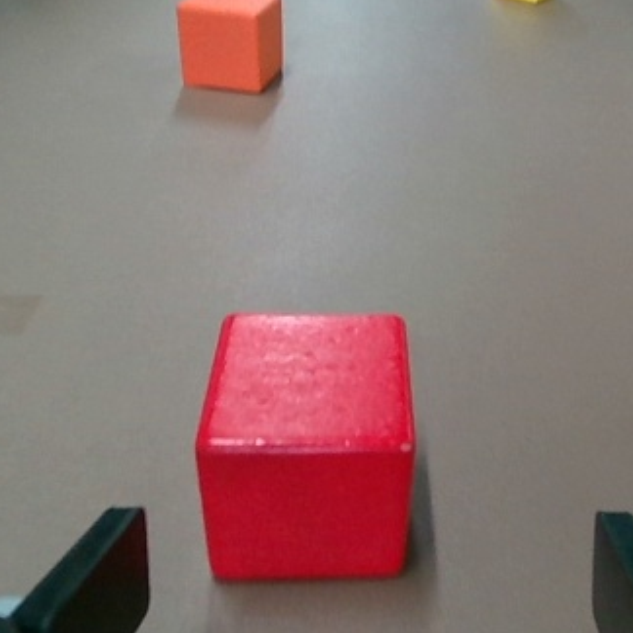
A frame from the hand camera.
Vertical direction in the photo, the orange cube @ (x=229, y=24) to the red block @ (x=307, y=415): down.
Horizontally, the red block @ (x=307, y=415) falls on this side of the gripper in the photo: left
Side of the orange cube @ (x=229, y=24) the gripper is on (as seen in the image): right
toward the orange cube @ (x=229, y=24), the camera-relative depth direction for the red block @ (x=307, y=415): farther
